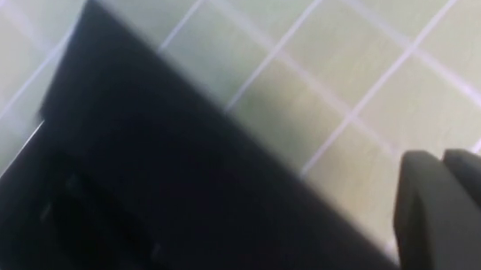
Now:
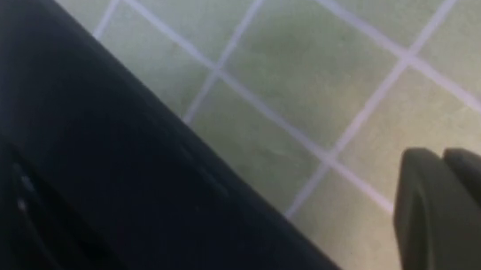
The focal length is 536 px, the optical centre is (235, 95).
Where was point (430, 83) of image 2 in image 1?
[364, 135]
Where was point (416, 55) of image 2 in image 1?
[357, 116]
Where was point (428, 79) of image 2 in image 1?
[363, 132]
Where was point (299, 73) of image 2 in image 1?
[279, 122]
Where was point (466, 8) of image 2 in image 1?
[388, 90]
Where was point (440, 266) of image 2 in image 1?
on the gripper
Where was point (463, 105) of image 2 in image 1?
[383, 151]
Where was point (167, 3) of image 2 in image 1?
[190, 65]
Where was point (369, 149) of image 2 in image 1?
[322, 176]
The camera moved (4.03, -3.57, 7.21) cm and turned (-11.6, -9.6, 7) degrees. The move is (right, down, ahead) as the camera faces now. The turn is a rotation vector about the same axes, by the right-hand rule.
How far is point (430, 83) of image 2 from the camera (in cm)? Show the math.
Match in image 1: (364, 135)
Lens distortion: small
Corrected for the turn = (364, 135) rotated by (11.6, 9.6, -7) degrees = (463, 2)
Shift in y = 2 − 83 = -81 px
Pixels from centre = 2 − 95 = -93 px
Depth = (focal length × move down − pixels from centre × move ahead) / shift = (536 × (-3.57) − (-93) × 7.21) / (-81) = (-1913.52 − (-670.53)) / (-81) = -1242.99 / (-81) = 15.3 cm
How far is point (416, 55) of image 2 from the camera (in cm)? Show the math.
Match in image 1: (357, 116)
Lens distortion: small
Corrected for the turn = (357, 116) rotated by (11.6, 9.6, -7) degrees = (454, -17)
Shift in y = -17 − 55 = -72 px
Pixels from centre = -17 − 95 = -112 px
Depth = (focal length × move down − pixels from centre × move ahead) / shift = (536 × (-3.57) − (-112) × 7.21) / (-72) = (-1913.52 − (-807.52)) / (-72) = -1106 / (-72) = 15.4 cm
